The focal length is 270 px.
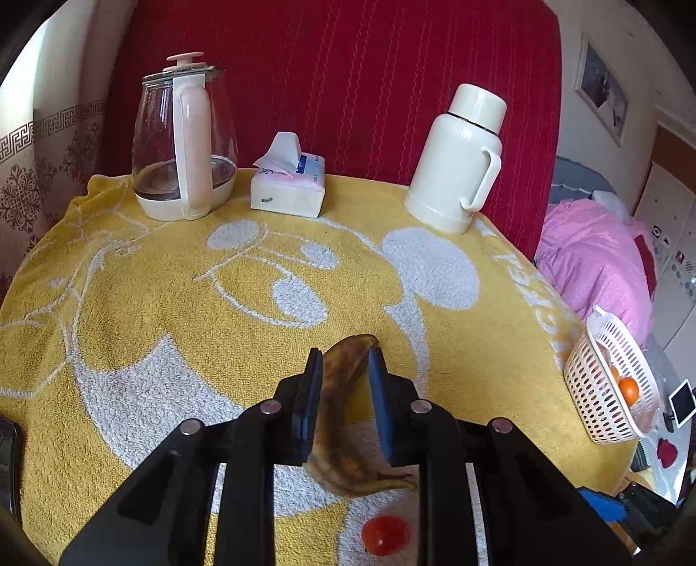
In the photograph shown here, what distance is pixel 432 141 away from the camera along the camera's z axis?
35.4cm

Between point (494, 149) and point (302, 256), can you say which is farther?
point (494, 149)

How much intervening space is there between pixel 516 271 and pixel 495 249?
0.057m

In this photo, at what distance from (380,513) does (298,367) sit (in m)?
0.115

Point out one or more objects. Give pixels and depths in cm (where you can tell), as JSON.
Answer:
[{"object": "cream thermos", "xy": [457, 161], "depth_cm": 33.6}, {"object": "glass kettle", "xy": [183, 144]}, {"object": "pink blanket", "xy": [596, 257]}, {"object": "yellow towel", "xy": [174, 283], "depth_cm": 20.0}, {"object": "tissue pack", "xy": [289, 187], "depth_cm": 30.6}]

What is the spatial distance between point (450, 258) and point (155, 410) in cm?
35.4

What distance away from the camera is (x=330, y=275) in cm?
25.3

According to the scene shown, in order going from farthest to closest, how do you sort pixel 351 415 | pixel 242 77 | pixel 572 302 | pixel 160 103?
pixel 572 302 > pixel 242 77 > pixel 160 103 > pixel 351 415

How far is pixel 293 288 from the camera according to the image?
233 millimetres

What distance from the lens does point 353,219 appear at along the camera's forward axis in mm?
355

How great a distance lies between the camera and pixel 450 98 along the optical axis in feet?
2.193

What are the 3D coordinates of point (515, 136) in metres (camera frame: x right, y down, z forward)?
(0.663, -0.588, 0.763)

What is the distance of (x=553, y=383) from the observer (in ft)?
0.702

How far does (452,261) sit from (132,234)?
0.397 metres

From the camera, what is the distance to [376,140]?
0.699m

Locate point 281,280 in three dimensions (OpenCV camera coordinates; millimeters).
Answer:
(-57, -7, 235)

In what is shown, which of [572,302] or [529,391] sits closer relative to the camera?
[529,391]

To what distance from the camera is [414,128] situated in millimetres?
702
